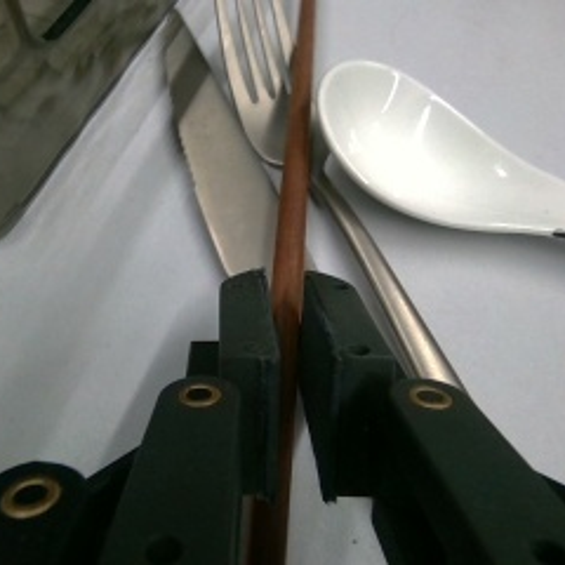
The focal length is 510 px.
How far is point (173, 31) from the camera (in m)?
0.159
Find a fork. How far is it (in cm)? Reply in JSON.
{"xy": [257, 52], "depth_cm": 16.4}
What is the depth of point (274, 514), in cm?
8.7
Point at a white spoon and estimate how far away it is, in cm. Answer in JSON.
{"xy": [420, 158], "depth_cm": 13.0}
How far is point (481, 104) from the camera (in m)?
0.161
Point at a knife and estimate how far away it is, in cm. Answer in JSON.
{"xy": [236, 194], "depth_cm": 13.2}
